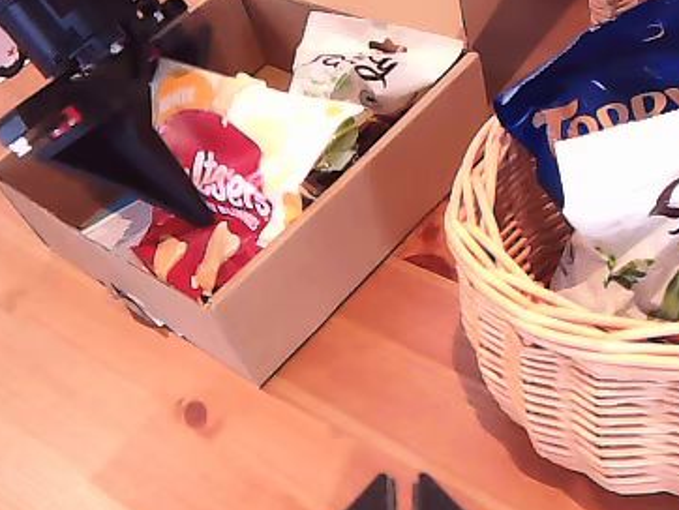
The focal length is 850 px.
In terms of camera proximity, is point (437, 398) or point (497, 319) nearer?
point (497, 319)

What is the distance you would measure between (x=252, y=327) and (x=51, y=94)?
0.133 m

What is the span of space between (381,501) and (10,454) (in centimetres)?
38.0

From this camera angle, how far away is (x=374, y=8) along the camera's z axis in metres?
0.502

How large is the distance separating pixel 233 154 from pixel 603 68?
20.5 centimetres

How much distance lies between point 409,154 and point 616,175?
0.596 feet

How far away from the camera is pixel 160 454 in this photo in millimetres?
418

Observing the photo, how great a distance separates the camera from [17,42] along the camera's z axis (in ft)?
1.339

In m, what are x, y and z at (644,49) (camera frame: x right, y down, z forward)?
(0.103, -0.069, 0.290)

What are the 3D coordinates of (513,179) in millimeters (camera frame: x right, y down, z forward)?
(69, -30, 337)

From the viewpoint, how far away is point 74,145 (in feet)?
1.354

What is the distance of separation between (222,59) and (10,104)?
0.202 m

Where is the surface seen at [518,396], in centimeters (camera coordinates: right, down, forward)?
(6.6, 5.2, 30.8)

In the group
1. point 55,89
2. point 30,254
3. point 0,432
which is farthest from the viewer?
point 30,254

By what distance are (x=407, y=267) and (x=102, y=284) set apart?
187 mm

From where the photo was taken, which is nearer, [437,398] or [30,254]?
[437,398]

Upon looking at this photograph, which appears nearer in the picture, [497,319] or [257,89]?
[497,319]

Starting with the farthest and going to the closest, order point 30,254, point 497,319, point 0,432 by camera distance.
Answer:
point 30,254, point 0,432, point 497,319

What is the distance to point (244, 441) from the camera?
1.342ft

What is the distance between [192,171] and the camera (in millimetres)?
448

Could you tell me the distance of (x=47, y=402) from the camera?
1.517 feet

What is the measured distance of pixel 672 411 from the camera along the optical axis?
272mm

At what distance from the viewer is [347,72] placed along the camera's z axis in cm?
47.8
